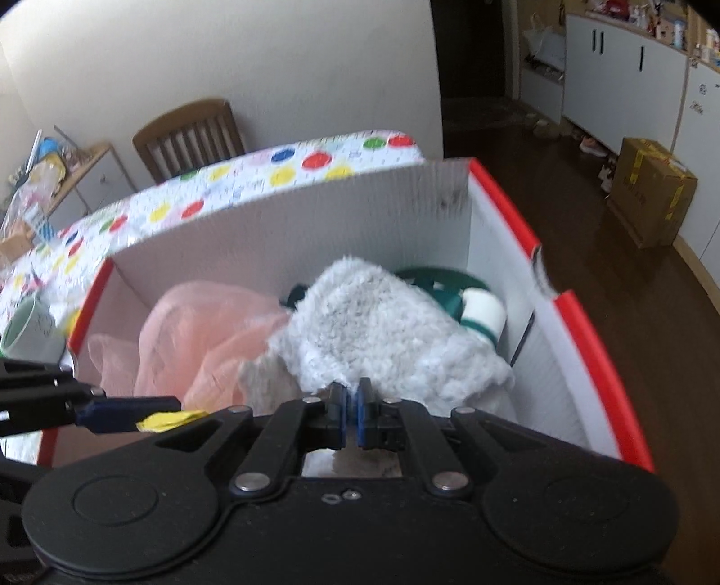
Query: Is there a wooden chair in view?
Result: yes
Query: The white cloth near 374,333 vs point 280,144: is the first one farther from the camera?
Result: no
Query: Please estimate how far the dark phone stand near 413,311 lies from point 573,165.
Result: I can't see the dark phone stand here.
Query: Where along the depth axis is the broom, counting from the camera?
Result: I can't answer that: there isn't a broom in the photo.
